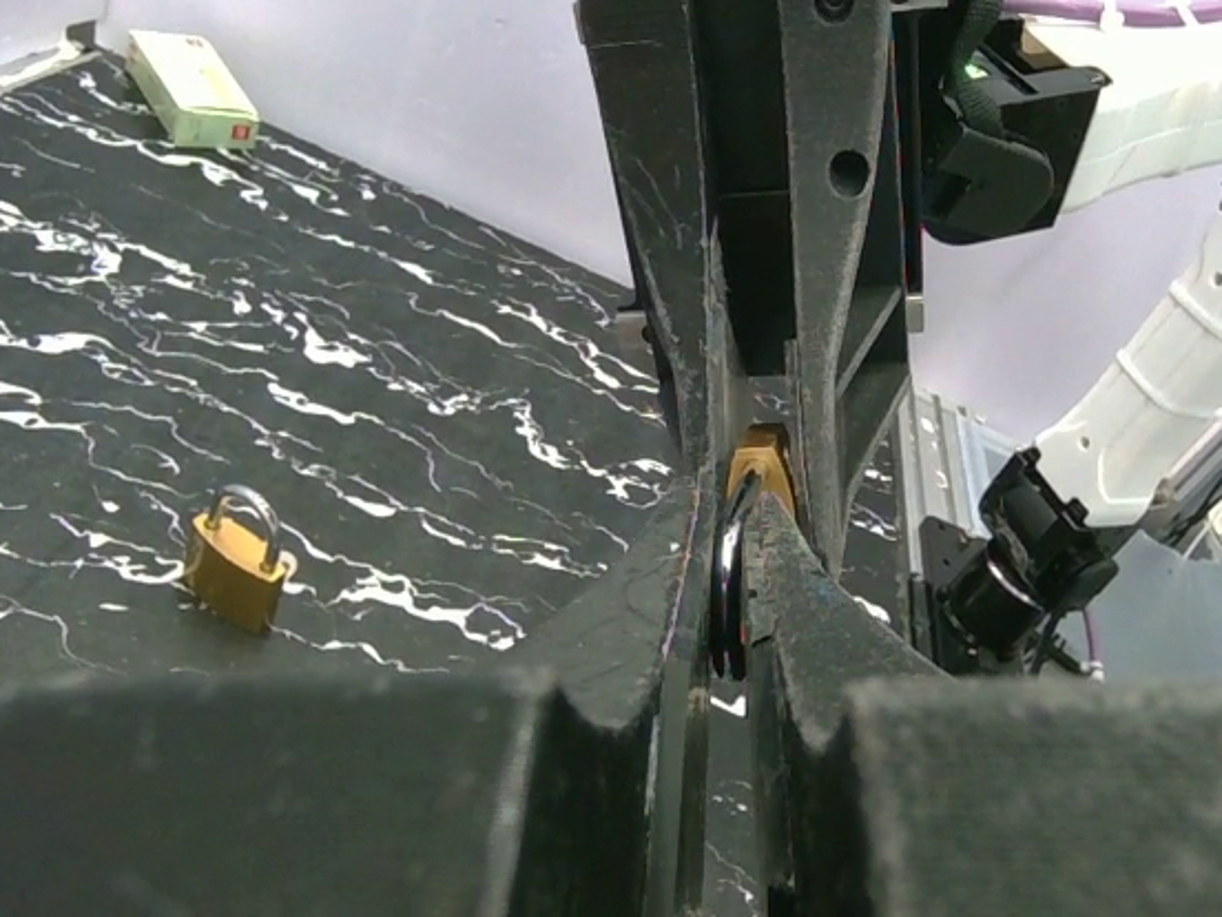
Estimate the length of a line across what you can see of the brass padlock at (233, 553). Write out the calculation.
True size ≈ 4.6 cm
Edges: (190, 537), (286, 573)
Size in pixels = sqrt((286 - 190)^2 + (573 - 537)^2) = 103 px
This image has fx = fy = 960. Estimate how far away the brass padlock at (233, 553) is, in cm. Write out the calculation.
Distance = focal length * true size / size in pixels = 960 * 4.6 / 103 = 42.9 cm
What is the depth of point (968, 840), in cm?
3.0
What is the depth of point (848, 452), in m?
0.211
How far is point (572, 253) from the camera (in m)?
0.826
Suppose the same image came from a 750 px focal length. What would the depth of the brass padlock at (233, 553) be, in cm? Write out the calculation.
Distance = focal length * true size / size in pixels = 750 * 4.6 / 103 = 33.5 cm
